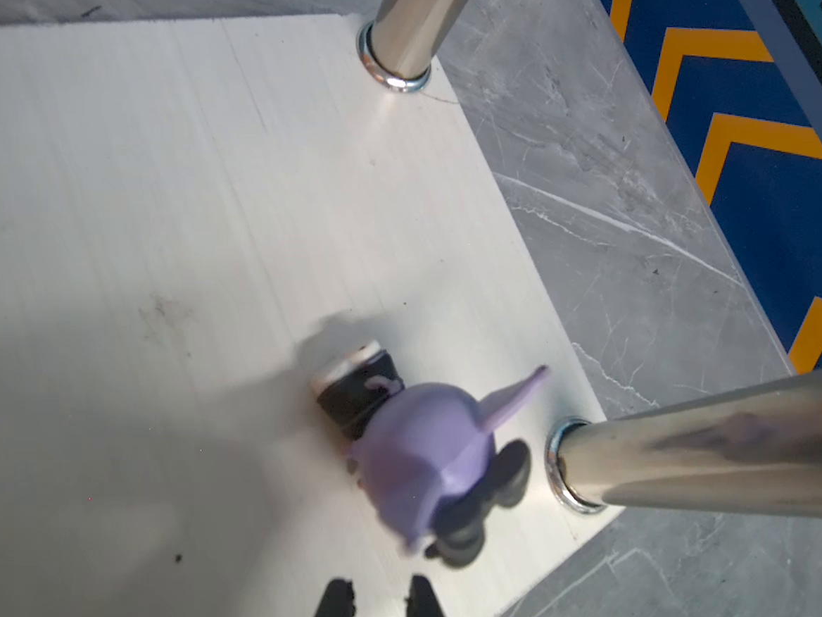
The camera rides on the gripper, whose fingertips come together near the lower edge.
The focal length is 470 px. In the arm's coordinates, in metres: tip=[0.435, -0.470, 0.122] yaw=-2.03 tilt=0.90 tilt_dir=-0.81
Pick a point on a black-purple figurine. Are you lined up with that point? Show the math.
Black-purple figurine: at (424, 462)
Where the gripper would land, going straight down: (330, 581)
Error right in the image ≈ 0.009 m
Error up in the image ≈ 0.025 m
Image right, in the arm's axes = (cos(yaw), sin(yaw)) = (cos(-2.03), sin(-2.03)) = (-0.443, -0.896)
Image up, in the arm's axes = (-sin(yaw), cos(yaw)) = (0.896, -0.443)
Move = error right × image right + error up × image up = 0.009 × (-0.443, -0.896) + 0.025 × (0.896, -0.443) = (0.018, -0.019) m
New position = tip + move = (0.435, -0.470) + (0.018, -0.019) = (0.453, -0.489) m
Distance to move = √(0.018² + (-0.019)²) = 0.026 m
Lined up (within 0.02 m)? 0.026 ≥ 0.02, so no
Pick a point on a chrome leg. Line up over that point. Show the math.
Chrome leg: at (819, 452)
Where the gripper would land, going straight down: (330, 581)
Error right in the image ≈ 0.077 m
Error up in the image ≈ 0.026 m
Image right, in the arm's axes = (cos(yaw), sin(yaw)) = (cos(-2.03), sin(-2.03)) = (-0.443, -0.896)
Image up, in the arm's axes = (-sin(yaw), cos(yaw)) = (0.896, -0.443)
Move = error right × image right + error up × image up = 0.077 × (-0.443, -0.896) + 0.026 × (0.896, -0.443) = (-0.011, -0.081) m
New position = tip + move = (0.435, -0.470) + (-0.011, -0.081) = (0.424, -0.551) m
Distance to move = √((-0.011)² + (-0.081)²) = 0.082 m
Lined up to begin with (within 0.02 m)? 0.082 ≥ 0.02, so no
